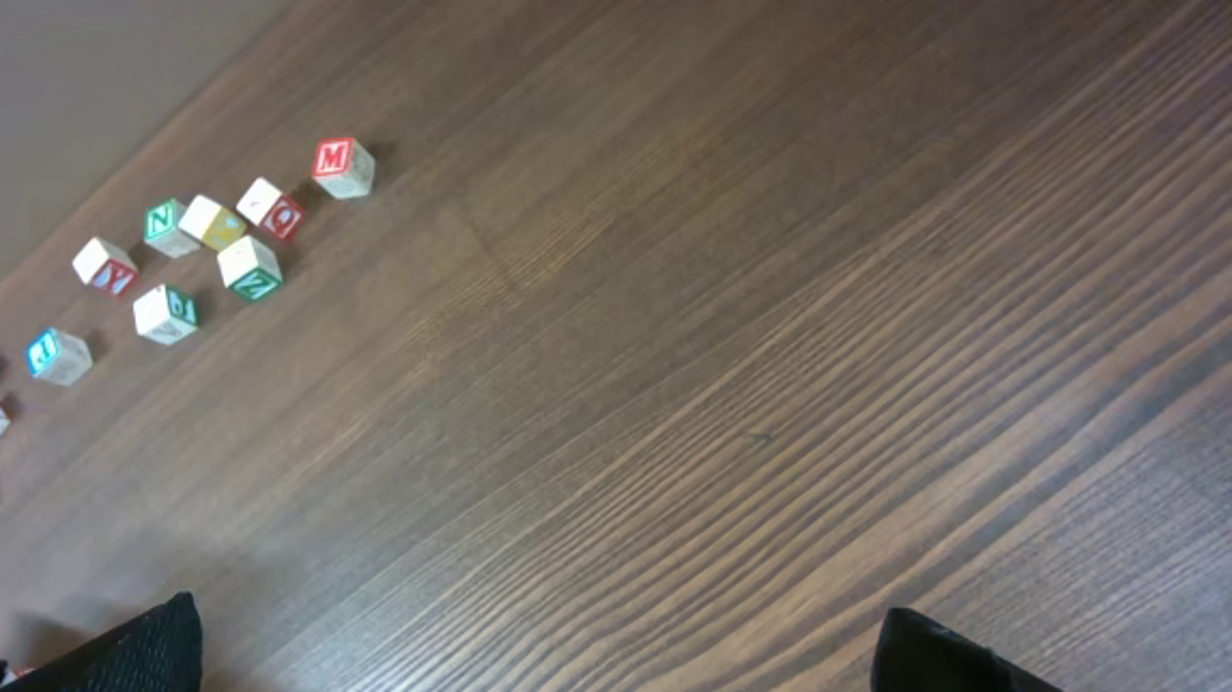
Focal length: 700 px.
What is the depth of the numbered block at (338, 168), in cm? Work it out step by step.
True size ≈ 4.3 cm
Endpoints: (312, 168), (375, 168)
Size in the image = 375 − 312 = 63 px
Distance = focal length × true size ÷ size in the image = 700 × 4.3 ÷ 63 = 47.8 cm
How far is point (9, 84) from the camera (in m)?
0.53
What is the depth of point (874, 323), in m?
0.37
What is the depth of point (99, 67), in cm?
55.6
